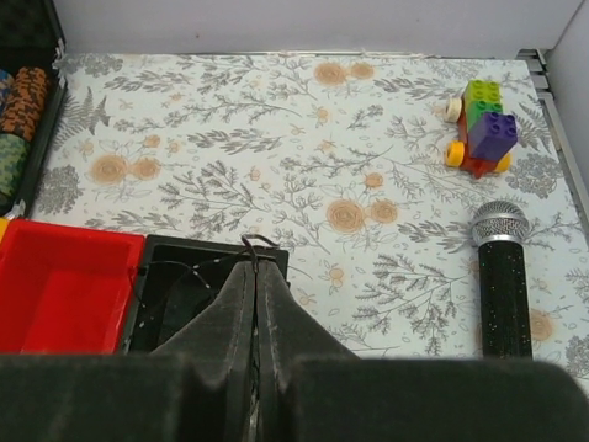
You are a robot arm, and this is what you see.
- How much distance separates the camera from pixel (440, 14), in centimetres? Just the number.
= 59
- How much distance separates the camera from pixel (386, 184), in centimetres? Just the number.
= 53
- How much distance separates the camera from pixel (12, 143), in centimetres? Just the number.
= 48
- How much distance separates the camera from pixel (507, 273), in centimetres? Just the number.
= 44
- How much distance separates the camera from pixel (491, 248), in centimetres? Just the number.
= 46
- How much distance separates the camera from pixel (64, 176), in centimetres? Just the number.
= 51
